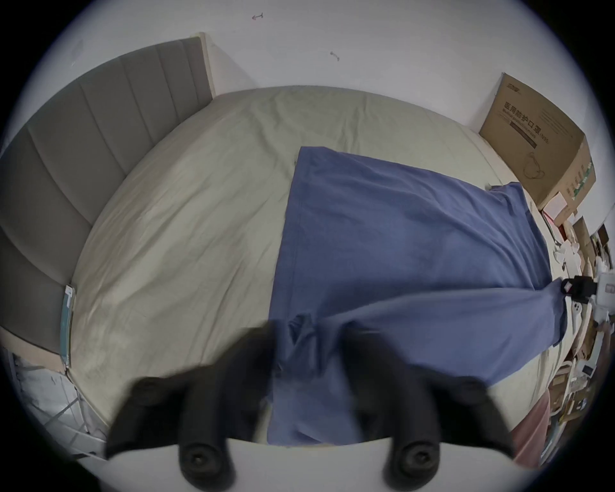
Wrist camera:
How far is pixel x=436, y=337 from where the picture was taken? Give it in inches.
5.6 in
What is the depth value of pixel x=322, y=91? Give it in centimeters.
55.8 cm
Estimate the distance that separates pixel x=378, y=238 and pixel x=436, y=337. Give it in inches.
5.1 in
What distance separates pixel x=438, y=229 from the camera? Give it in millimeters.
200 mm
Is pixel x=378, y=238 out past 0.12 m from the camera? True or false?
true
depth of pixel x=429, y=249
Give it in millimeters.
192 mm
